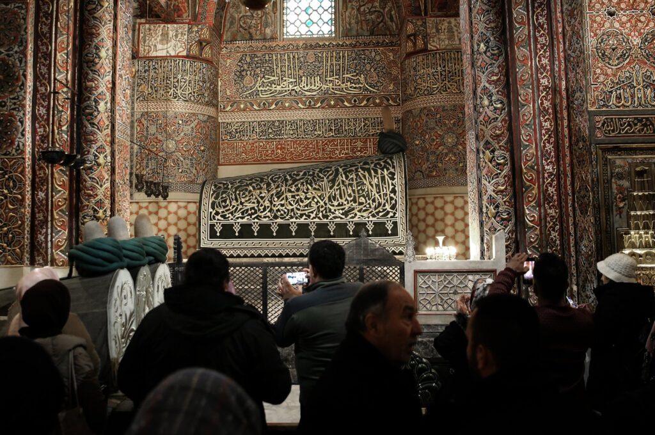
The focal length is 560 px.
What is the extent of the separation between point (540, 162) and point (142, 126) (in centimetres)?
817

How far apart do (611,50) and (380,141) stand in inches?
149

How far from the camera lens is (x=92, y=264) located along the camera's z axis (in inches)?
125

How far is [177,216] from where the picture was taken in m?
11.1

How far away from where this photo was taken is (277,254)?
838 centimetres

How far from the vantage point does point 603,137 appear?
6.08m

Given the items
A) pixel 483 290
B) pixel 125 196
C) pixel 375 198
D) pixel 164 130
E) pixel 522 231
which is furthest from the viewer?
pixel 164 130

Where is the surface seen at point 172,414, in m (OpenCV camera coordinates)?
(-0.24, 0.30, 0.86)

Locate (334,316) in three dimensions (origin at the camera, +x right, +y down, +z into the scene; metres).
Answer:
(0.03, 0.40, 2.27)

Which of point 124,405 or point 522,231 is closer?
point 124,405

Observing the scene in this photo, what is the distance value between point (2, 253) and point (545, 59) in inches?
239

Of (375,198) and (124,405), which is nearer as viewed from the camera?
(124,405)

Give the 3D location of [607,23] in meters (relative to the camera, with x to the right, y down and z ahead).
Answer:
(3.14, -2.17, 6.28)

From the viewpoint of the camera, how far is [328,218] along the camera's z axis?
8.51 meters

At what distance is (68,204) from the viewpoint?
613 cm

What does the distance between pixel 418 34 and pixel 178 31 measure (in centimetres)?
485

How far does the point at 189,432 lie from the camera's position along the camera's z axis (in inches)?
33.2

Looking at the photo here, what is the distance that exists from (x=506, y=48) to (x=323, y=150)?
20.8ft

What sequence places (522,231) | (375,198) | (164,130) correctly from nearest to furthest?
(522,231) < (375,198) < (164,130)

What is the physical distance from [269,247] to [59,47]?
3845 mm

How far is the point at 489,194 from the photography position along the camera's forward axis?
5781mm

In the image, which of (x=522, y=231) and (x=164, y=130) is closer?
(x=522, y=231)

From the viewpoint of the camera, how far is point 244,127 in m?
12.1
